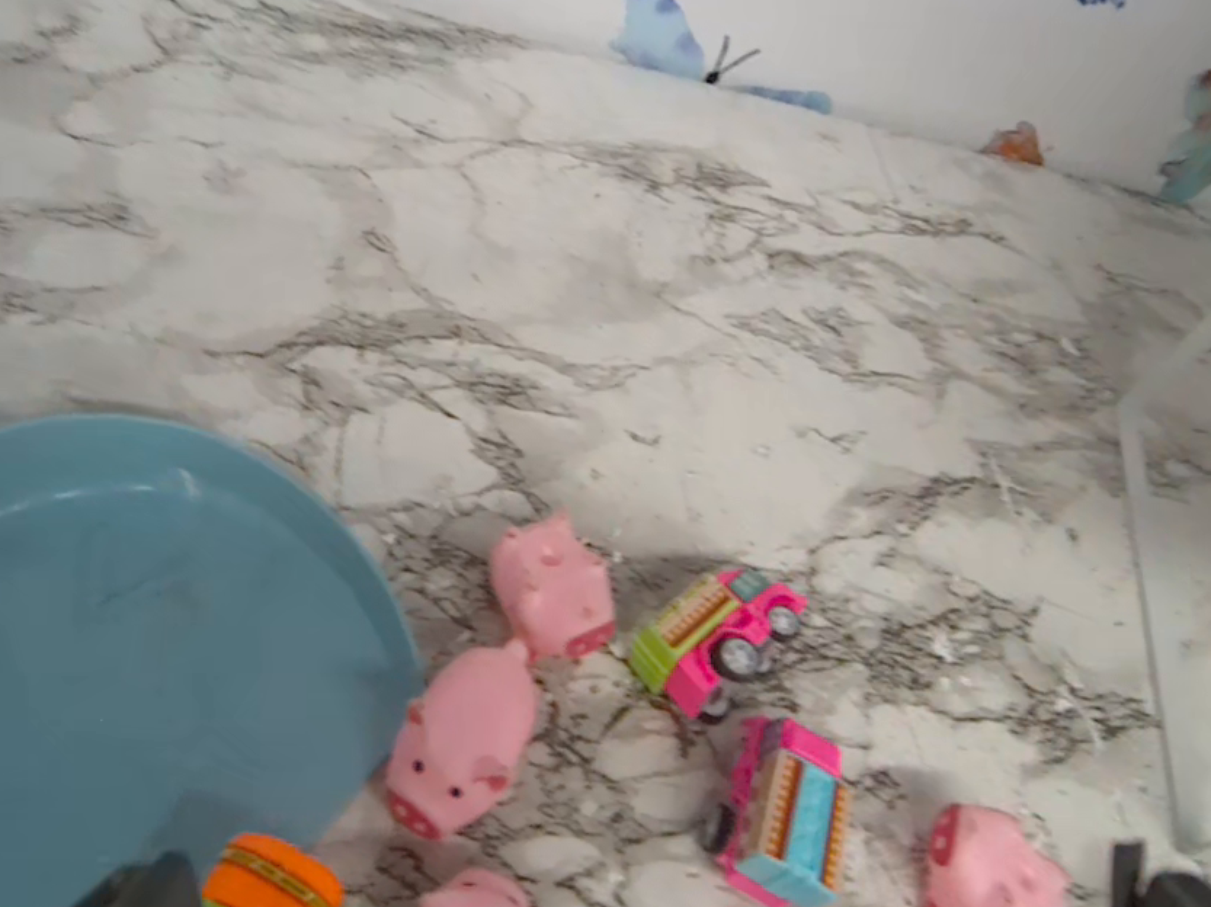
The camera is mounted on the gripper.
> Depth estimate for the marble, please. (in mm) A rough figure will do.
393 mm
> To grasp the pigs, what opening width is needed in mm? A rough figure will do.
32 mm
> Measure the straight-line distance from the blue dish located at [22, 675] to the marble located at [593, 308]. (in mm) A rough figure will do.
221 mm
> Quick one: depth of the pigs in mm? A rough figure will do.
249 mm
